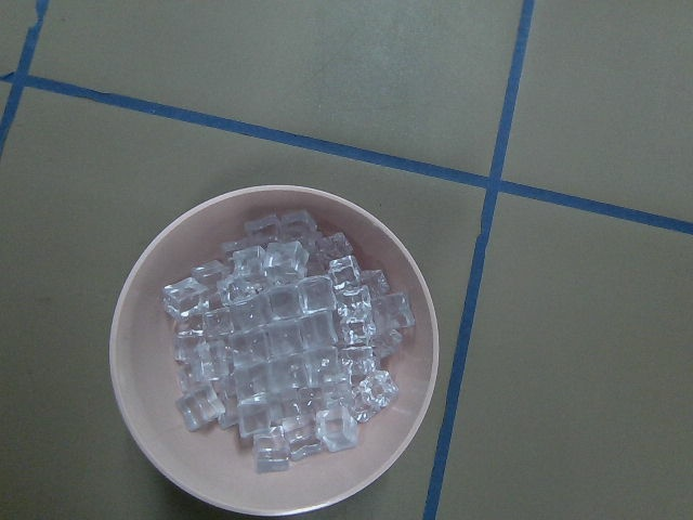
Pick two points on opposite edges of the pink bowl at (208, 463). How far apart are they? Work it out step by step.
Real size ~ 20.0 cm
Opposite edges: (112, 382), (434, 318)
Size in pixels = sqrt((434 - 112)**2 + (382 - 318)**2) = 328 px
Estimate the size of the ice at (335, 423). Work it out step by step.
Real size ~ 2.9 cm
Opposite edges: (332, 408), (341, 449)
Size in pixels = sqrt((341 - 332)**2 + (449 - 408)**2) = 42 px
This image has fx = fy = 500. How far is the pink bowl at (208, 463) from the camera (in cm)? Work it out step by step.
Distance = focal length * real size / size in pixels = 500 * 20.0 / 328 = 30.5 cm
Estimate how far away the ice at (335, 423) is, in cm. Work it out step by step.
Distance = focal length * real size / size in pixels = 500 * 2.9 / 42 = 34.5 cm
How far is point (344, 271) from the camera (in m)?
0.355
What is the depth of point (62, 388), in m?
0.393
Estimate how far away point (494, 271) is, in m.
0.416
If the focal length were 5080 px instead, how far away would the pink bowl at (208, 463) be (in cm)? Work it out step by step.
Distance = focal length * real size / size in pixels = 5080 * 20.0 / 328 = 309.8 cm
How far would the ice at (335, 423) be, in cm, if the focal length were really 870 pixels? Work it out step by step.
Distance = focal length * real size / size in pixels = 870 * 2.9 / 42 = 60.1 cm
